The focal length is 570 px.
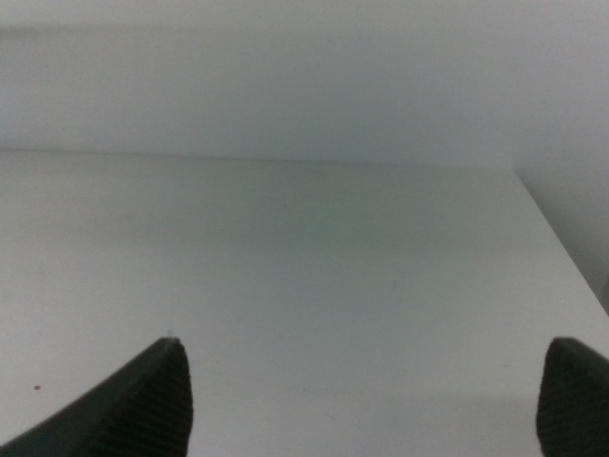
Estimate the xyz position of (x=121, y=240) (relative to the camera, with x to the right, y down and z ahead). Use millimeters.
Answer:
(-151, 10, 481)

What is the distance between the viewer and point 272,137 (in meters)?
0.624

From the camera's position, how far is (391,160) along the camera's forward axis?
0.633m

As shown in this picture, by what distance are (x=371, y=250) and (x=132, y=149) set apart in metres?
0.312

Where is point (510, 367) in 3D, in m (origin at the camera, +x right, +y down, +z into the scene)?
(0.129, 0.087, 0.353)

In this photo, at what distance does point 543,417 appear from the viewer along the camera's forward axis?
115 millimetres

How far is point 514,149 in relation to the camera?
0.621 metres

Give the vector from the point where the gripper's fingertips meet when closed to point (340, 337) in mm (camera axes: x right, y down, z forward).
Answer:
(12, 39, 258)

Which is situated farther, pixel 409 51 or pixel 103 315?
pixel 409 51

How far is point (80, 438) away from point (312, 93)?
54.6cm

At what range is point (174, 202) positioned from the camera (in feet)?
1.801

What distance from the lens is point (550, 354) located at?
0.366 feet

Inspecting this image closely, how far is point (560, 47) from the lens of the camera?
0.565m

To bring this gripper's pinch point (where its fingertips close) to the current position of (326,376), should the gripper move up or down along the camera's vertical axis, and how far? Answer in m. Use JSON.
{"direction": "down", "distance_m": 0.056}

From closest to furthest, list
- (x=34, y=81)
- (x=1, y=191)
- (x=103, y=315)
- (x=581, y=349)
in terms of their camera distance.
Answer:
(x=581, y=349)
(x=103, y=315)
(x=1, y=191)
(x=34, y=81)

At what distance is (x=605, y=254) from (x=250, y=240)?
45.5cm

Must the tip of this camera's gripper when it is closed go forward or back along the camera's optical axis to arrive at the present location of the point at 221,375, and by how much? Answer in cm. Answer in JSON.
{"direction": "forward", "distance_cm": 22.5}

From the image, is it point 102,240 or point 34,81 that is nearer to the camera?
point 102,240

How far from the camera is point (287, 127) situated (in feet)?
2.026

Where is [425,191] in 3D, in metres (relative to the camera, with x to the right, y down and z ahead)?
(0.126, -0.039, 0.590)

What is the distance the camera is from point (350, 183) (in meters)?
0.600

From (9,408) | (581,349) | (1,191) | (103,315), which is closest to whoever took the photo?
(581,349)

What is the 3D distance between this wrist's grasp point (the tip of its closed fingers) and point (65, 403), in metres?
0.258

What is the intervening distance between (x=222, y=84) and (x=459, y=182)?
0.271 meters

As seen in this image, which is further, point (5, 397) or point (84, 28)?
point (84, 28)

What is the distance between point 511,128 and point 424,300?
28.6 centimetres

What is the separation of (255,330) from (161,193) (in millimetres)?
237
